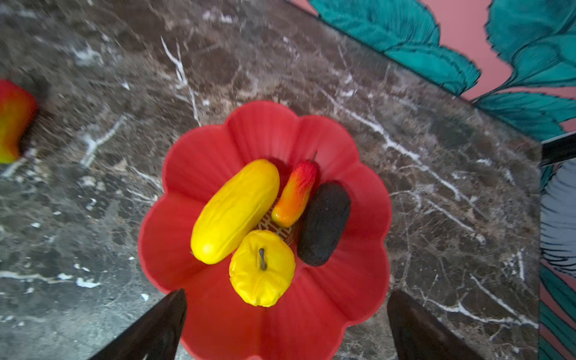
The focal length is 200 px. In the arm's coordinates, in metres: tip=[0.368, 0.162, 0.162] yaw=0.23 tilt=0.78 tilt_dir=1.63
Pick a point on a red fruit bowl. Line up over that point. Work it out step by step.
Red fruit bowl: pixel (334, 295)
Spot straight below the gripper: (267, 277)
Gap right in the image ≈ 0.077 m
Gap up in the image ≈ -0.022 m
Image right, in the arm's axes = (cos(yaw), sin(yaw)) = (cos(0.23), sin(0.23)) = (0.974, 0.228)
Image up, in the arm's axes = (-sin(yaw), cos(yaw)) = (-0.228, 0.974)
Move = gap right × image right + gap up × image up = 0.077 × (0.974, 0.228) + (-0.022) × (-0.228, 0.974) = (0.080, -0.004) m
Target = tip + move = (0.368, 0.162) + (0.080, -0.004) = (0.448, 0.158) m
Distance to move = √(0.080² + (-0.004)²) = 0.080 m
Lined up before the move (within 0.02 m)? 0.080 ≥ 0.02, so no
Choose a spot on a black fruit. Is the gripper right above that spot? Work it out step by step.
Black fruit: pixel (328, 208)
Spot straight below the gripper: (267, 277)
Gap right in the image ≈ 0.067 m
Gap up in the image ≈ 0.062 m
Image right, in the arm's axes = (cos(yaw), sin(yaw)) = (cos(0.23), sin(0.23)) = (0.974, 0.228)
Image up, in the arm's axes = (-sin(yaw), cos(yaw)) = (-0.228, 0.974)
Move = gap right × image right + gap up × image up = 0.067 × (0.974, 0.228) + 0.062 × (-0.228, 0.974) = (0.051, 0.076) m
Target = tip + move = (0.368, 0.162) + (0.051, 0.076) = (0.419, 0.238) m
Distance to move = √(0.051² + 0.076²) = 0.092 m
Lined up (within 0.02 m)? 0.092 ≥ 0.02, so no
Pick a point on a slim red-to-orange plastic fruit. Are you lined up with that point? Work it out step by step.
Slim red-to-orange plastic fruit: pixel (291, 205)
Spot straight below the gripper: (267, 277)
Gap right in the image ≈ 0.027 m
Gap up in the image ≈ 0.066 m
Image right, in the arm's axes = (cos(yaw), sin(yaw)) = (cos(0.23), sin(0.23)) = (0.974, 0.228)
Image up, in the arm's axes = (-sin(yaw), cos(yaw)) = (-0.228, 0.974)
Move = gap right × image right + gap up × image up = 0.027 × (0.974, 0.228) + 0.066 × (-0.228, 0.974) = (0.011, 0.070) m
Target = tip + move = (0.368, 0.162) + (0.011, 0.070) = (0.379, 0.232) m
Distance to move = √(0.011² + 0.070²) = 0.071 m
Lined up (within 0.02 m)? 0.071 ≥ 0.02, so no
